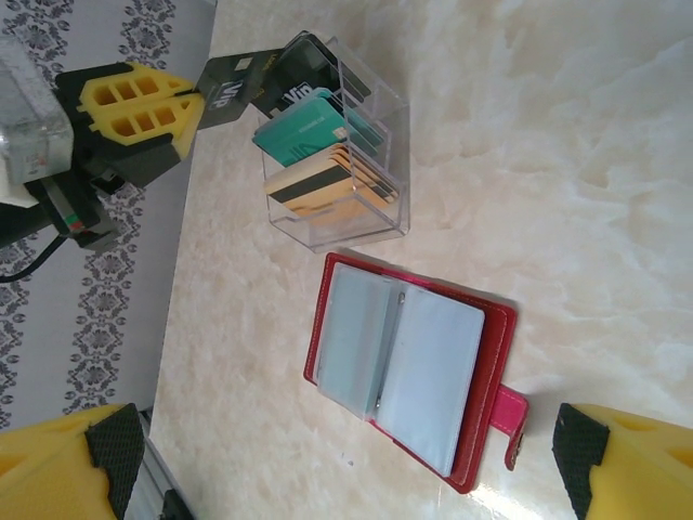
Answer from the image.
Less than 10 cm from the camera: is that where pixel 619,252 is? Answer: no
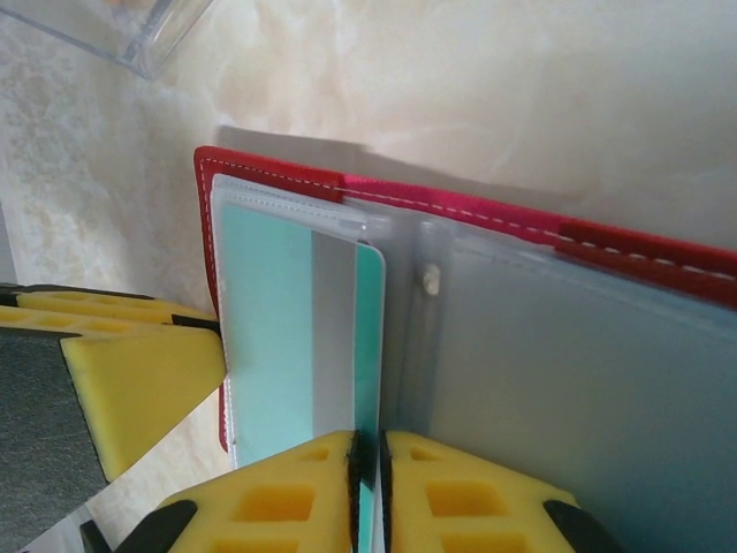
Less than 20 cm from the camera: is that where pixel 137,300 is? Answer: yes
